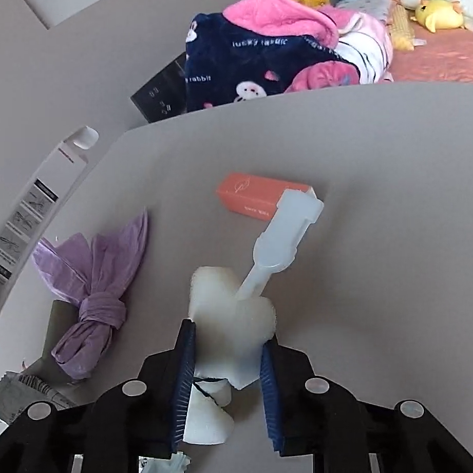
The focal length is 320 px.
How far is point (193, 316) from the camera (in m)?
0.119
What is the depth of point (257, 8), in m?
0.379
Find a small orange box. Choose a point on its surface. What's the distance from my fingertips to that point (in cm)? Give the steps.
Where the fingertips would meet: at (229, 336), depth ≈ 12.9 cm
Small orange box: at (244, 194), depth ≈ 18.7 cm
Forward = object depth − fingertip depth = 18.7 − 12.9 = 5.8 cm
Right of the fingertips ≈ 0.9 cm
Down from the fingertips ≈ -6.9 cm
Straight-line distance = √(forward² + right² + down²) = √(5.8² + 0.9² + (-6.9)²) = 9.1 cm
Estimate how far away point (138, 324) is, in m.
0.188
